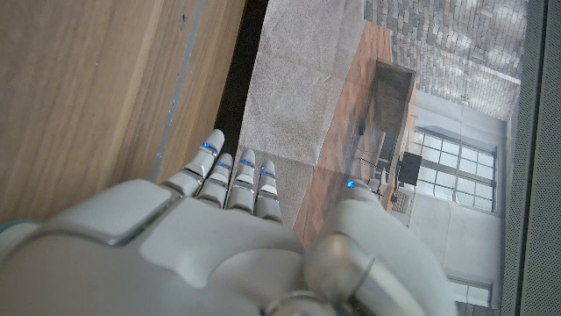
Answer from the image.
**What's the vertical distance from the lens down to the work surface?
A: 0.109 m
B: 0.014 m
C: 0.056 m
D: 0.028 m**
A

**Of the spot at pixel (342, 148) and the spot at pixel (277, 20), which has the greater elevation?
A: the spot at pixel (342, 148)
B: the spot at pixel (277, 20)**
A

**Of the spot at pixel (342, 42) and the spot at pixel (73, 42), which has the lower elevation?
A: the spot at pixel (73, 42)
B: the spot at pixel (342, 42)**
A

